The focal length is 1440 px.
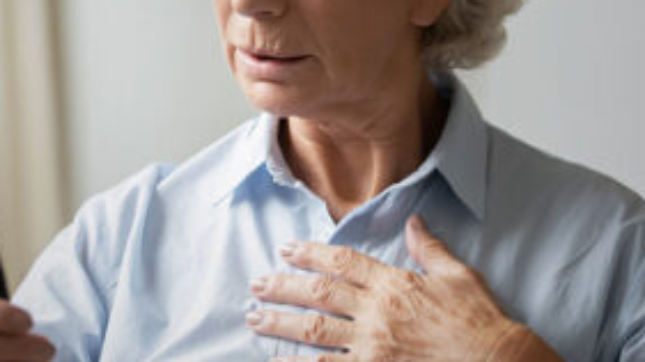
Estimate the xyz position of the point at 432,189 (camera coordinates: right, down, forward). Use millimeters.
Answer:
(117, 8, 1538)

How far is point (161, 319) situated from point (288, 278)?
5.9 inches

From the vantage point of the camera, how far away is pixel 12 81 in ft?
9.29

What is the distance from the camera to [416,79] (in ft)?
5.32

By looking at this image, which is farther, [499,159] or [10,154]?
[10,154]

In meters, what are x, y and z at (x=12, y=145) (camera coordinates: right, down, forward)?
(-0.60, -0.07, 2.79)

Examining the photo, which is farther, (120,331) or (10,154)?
(10,154)

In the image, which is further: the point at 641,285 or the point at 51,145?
the point at 51,145

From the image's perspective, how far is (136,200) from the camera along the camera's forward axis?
158 centimetres

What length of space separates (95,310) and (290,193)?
242 mm

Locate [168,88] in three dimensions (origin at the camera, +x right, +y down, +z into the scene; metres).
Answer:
(-0.33, -0.20, 3.06)

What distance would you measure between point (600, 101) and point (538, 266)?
1.66 m

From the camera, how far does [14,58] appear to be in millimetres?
2848

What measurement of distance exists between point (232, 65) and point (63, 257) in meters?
0.28

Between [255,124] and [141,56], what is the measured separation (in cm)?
149

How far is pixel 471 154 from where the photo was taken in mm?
1548

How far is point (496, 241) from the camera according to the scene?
4.94ft

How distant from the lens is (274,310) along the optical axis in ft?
4.74

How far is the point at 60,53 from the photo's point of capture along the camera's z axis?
9.90ft

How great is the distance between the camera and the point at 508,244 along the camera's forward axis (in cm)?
150

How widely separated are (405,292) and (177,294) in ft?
0.83
